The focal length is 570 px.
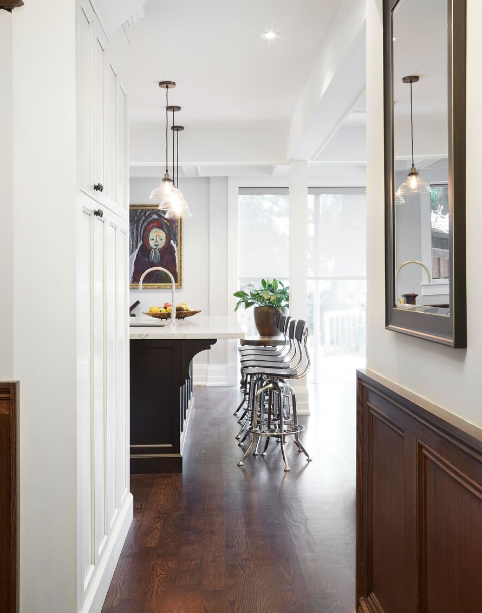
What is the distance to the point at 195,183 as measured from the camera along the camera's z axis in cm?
740

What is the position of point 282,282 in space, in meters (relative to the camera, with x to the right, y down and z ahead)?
(0.55, -0.32, 7.46)

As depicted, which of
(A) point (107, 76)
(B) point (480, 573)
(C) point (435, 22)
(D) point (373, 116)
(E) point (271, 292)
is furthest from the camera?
(E) point (271, 292)

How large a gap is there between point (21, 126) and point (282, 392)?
3.27 m

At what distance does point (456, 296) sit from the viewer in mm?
1190

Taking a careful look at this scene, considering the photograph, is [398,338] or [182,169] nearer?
[398,338]

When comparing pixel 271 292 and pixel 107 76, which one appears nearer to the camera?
pixel 107 76

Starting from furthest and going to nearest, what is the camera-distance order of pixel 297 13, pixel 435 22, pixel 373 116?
pixel 297 13 → pixel 373 116 → pixel 435 22

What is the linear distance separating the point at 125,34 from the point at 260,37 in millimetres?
1068

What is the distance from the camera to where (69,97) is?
181 centimetres

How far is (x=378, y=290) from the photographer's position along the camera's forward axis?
6.17 ft

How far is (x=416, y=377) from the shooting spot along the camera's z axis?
150cm

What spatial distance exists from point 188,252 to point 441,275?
6252 millimetres

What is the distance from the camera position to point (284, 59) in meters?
3.96

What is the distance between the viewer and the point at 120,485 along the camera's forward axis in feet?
9.03

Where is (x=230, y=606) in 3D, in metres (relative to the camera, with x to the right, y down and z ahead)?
(-0.04, 1.14, 2.14)

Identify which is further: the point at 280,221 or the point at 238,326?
the point at 280,221

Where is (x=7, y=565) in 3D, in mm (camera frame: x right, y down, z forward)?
(-739, 821, 1785)

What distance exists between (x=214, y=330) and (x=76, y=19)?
2.51 m

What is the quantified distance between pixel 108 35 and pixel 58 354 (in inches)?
56.6

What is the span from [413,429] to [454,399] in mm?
266

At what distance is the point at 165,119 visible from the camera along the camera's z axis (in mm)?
5422

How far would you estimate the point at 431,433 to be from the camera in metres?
1.34
